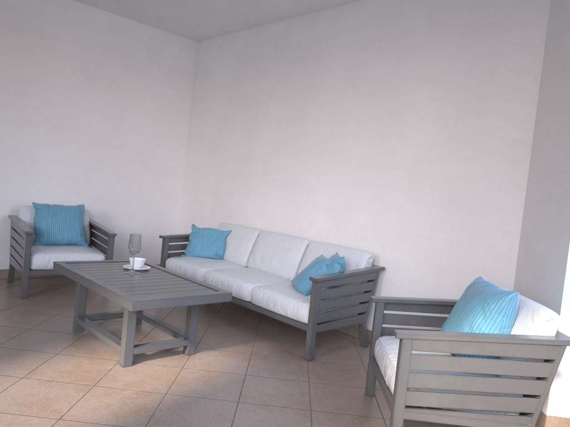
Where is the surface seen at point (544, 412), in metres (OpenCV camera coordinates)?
(1.44, 1.11, 2.75)

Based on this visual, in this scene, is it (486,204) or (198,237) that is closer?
(486,204)

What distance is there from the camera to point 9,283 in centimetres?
479

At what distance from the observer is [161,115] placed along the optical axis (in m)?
5.92

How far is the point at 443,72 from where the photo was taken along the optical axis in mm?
3714

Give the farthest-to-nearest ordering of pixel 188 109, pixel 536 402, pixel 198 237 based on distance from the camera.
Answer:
pixel 188 109 → pixel 198 237 → pixel 536 402

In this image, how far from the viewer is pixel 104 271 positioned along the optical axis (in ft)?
11.6

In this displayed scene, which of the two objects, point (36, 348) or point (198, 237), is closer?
point (36, 348)

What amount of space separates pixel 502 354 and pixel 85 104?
15.5 feet

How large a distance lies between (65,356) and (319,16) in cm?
360

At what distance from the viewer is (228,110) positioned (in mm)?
5625

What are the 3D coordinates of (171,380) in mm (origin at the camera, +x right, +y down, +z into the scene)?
(-668, 983, 2912)

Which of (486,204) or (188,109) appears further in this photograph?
(188,109)

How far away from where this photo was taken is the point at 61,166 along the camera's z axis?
520cm

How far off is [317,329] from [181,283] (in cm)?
101

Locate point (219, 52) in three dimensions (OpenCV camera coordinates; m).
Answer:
(-0.77, -1.89, 5.80)

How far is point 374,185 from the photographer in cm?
412

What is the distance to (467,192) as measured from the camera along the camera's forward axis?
3537 mm

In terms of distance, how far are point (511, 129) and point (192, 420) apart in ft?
8.86

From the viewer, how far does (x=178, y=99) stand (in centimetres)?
606

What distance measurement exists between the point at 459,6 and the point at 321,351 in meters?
2.76

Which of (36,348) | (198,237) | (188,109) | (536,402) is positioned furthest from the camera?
(188,109)

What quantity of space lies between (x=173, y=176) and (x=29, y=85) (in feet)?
6.14
